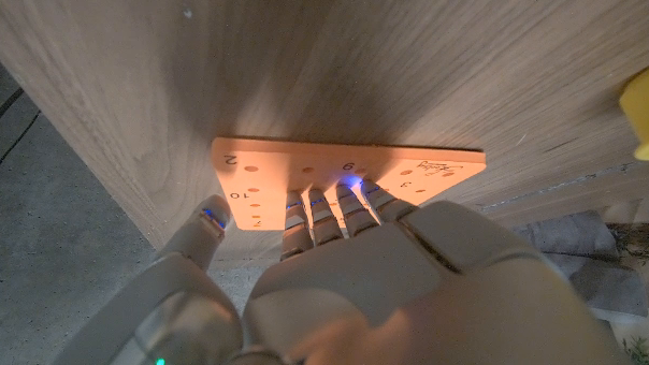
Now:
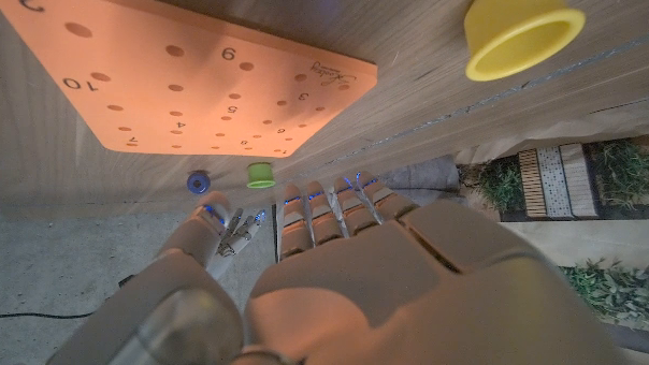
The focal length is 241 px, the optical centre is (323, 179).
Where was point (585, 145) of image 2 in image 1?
out of view
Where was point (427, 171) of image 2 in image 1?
[559, 230]
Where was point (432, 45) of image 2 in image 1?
[567, 123]
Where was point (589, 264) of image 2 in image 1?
out of view
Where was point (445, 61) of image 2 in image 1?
[586, 132]
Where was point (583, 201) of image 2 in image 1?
out of view
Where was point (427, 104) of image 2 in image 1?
[558, 170]
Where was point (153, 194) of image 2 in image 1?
[263, 254]
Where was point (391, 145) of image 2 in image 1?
[506, 207]
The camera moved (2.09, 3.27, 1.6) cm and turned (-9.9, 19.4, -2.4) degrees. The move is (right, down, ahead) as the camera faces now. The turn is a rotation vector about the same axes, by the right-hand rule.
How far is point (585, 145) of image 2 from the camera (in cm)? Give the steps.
In image 1: out of view, so can't triangulate
Depth by eye ≈ 41.0 cm
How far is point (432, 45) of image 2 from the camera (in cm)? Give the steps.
In image 1: (567, 123)
Lens distortion: small, but non-square pixels can throw off triangulation
Depth by eye ≈ 17.9 cm
